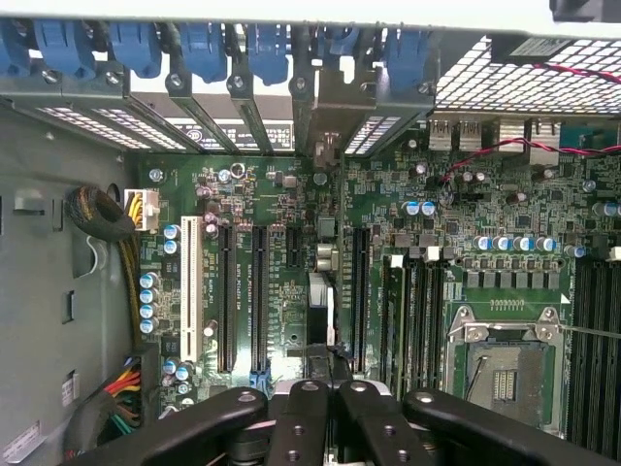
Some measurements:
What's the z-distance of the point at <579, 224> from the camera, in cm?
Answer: 24.0 centimetres.
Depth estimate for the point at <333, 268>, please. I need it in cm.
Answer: 18.0 centimetres.
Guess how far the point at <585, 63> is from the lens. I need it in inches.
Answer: 5.4 inches.
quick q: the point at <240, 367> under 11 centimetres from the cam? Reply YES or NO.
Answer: NO.
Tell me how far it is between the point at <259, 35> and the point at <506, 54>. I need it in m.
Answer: 0.070 metres.
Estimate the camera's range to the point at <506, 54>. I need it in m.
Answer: 0.104 metres.
